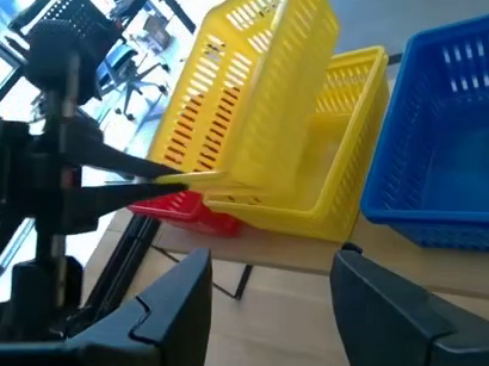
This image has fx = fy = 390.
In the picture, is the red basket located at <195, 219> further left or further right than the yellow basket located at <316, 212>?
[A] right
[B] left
[B] left
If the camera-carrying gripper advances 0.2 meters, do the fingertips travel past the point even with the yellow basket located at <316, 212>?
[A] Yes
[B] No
[A] Yes
